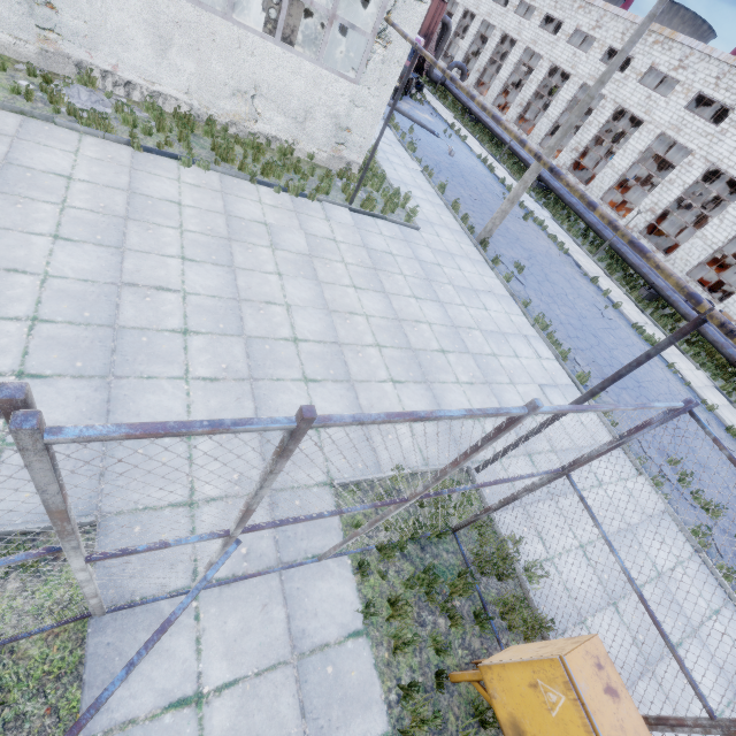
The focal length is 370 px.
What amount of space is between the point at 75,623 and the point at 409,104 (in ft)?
113

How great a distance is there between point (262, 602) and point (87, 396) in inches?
142

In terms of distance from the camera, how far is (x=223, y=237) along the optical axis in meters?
8.47

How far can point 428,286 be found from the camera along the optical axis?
11352 millimetres

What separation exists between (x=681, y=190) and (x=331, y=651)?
3305cm

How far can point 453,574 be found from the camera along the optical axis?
5.81 m

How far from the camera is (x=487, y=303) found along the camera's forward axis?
12.5 m

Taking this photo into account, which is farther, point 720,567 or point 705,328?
point 705,328

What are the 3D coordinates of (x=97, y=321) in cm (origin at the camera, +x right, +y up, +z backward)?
(-427, 74, -581)

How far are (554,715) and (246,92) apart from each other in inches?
591

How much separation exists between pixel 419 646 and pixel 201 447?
13.3 ft

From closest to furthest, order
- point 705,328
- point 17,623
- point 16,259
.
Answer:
1. point 17,623
2. point 16,259
3. point 705,328

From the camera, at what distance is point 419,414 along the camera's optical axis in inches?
74.7

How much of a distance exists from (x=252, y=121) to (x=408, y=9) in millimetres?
5616

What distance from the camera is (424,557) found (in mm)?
5773

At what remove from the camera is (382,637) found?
4.82m

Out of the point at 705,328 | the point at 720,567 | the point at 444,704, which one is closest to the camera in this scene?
the point at 444,704

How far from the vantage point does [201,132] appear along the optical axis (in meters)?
10.9

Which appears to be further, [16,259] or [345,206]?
[345,206]

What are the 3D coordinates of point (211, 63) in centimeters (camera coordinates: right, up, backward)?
(-443, 859, -1039)

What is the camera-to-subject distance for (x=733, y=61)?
2236cm

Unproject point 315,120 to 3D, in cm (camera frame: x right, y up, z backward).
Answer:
(-175, 829, -1231)
